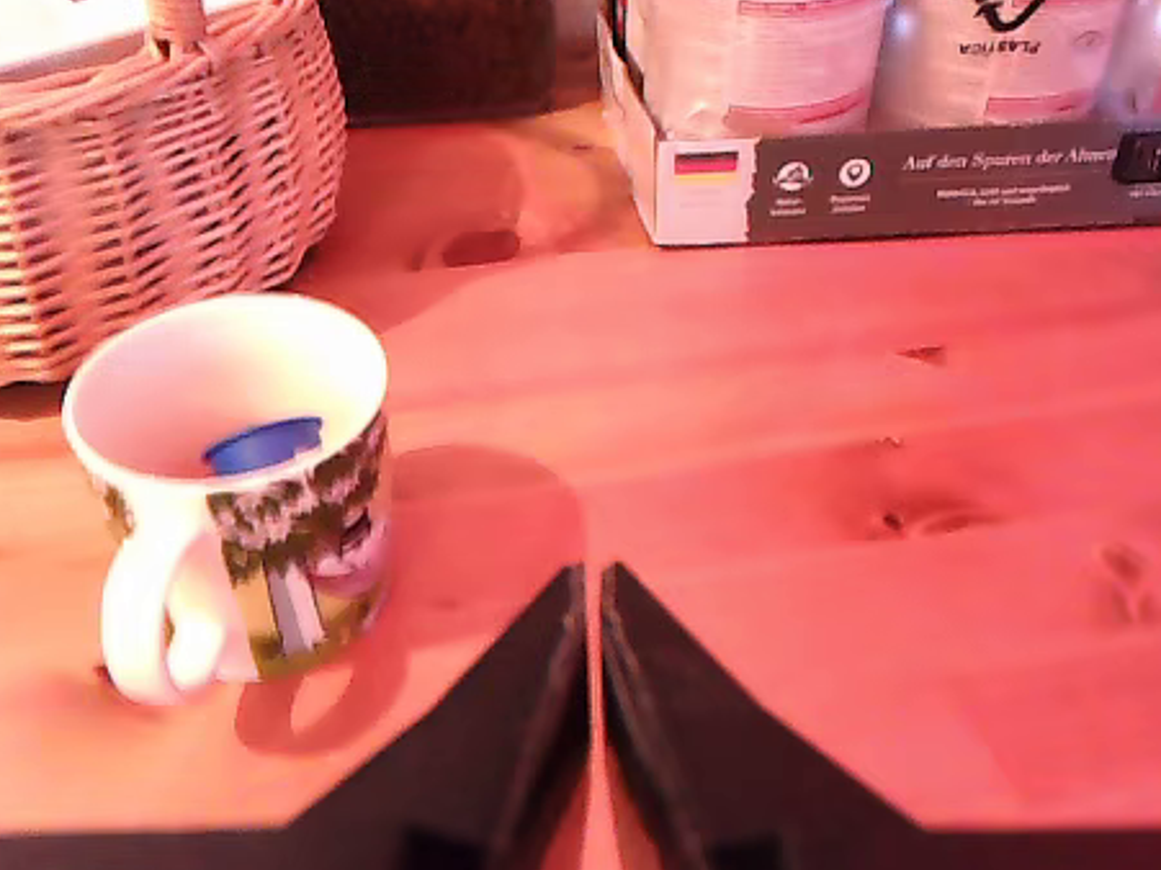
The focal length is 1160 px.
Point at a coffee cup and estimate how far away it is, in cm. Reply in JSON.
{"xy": [258, 564], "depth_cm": 29.2}
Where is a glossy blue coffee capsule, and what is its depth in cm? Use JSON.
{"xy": [258, 444], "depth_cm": 33.8}
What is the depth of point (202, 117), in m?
0.395
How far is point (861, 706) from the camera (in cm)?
31.9
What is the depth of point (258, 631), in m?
0.309
